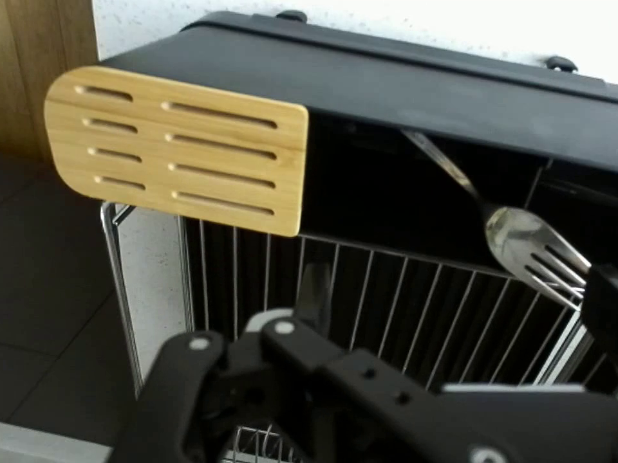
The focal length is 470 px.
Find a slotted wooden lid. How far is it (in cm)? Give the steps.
Location: (173, 146)
Edges: (46, 122), (304, 173)
Span in the image = sqrt((304 - 46)^2 + (173 - 122)^2) = 263 px
Real span ≈ 10.9 cm
Depth = focal length * real span / span in the image = 470 * 10.9 / 263 = 19.5 cm
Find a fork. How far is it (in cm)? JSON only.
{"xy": [531, 248], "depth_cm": 21.0}
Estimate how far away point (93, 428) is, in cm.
80.9
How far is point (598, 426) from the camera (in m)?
0.086
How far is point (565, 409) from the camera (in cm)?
9.1
